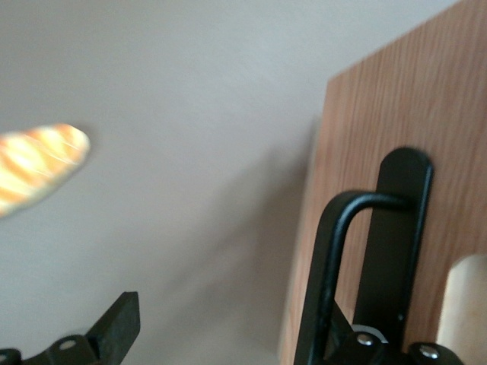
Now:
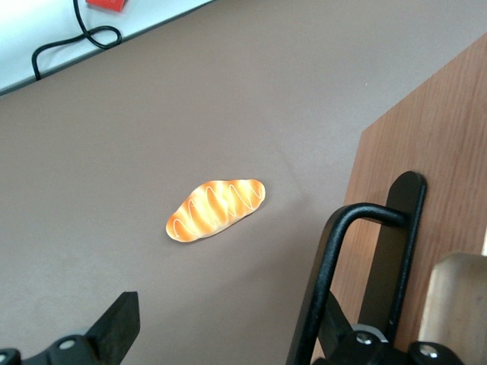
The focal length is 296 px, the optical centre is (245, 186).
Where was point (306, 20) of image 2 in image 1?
out of view
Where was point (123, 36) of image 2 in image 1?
out of view
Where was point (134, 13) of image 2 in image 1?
out of view
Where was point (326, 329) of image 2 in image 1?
on the gripper
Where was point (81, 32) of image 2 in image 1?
out of view
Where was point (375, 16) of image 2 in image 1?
out of view
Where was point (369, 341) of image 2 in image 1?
on the gripper
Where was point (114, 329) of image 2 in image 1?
on the gripper
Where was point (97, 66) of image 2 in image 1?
out of view
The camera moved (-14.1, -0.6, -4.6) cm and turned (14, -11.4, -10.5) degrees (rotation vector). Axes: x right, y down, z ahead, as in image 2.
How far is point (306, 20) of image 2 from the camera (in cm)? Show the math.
Same point in image 1: out of view, so can't triangulate
Estimated depth: about 45.0 cm
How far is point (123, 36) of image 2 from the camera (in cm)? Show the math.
Same point in image 1: out of view, so can't triangulate
Estimated depth: about 46.1 cm
